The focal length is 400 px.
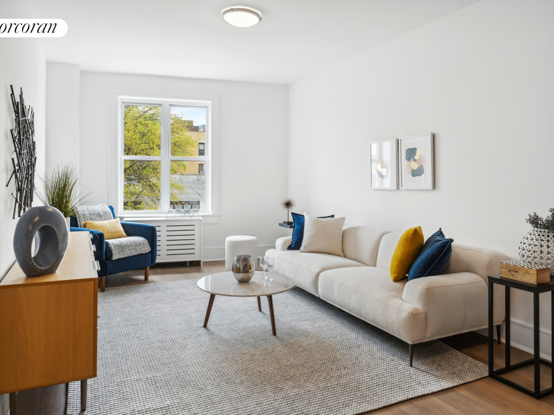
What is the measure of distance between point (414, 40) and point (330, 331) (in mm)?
2727

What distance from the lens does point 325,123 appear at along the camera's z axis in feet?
17.1

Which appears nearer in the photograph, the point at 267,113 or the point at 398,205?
the point at 398,205

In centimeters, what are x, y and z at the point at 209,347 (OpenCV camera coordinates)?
(-48, 100, 285)

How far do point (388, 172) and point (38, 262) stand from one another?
314cm

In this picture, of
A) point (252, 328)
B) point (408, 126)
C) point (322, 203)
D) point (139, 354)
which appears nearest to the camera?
point (139, 354)

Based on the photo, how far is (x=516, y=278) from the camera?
232 cm

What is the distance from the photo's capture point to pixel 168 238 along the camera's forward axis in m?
5.45

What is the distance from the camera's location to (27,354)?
1822 millimetres

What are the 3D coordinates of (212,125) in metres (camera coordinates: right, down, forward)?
(-0.94, -1.20, 5.86)

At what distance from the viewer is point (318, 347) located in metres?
2.87

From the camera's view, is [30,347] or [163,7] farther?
[163,7]

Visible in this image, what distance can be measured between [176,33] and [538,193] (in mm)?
3366

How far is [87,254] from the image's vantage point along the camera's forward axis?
2603mm

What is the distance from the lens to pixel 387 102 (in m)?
4.08

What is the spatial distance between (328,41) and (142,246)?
3.03 m

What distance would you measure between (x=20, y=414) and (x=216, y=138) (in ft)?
14.3

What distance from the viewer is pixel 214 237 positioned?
592cm

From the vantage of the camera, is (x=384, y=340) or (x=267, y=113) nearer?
(x=384, y=340)

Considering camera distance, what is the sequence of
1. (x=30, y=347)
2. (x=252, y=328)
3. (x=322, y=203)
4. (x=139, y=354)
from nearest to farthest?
1. (x=30, y=347)
2. (x=139, y=354)
3. (x=252, y=328)
4. (x=322, y=203)

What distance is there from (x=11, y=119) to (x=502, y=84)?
327cm

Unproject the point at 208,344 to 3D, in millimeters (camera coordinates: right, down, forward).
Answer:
(-496, 991, 2904)

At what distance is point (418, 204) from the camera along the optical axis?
3.71 m
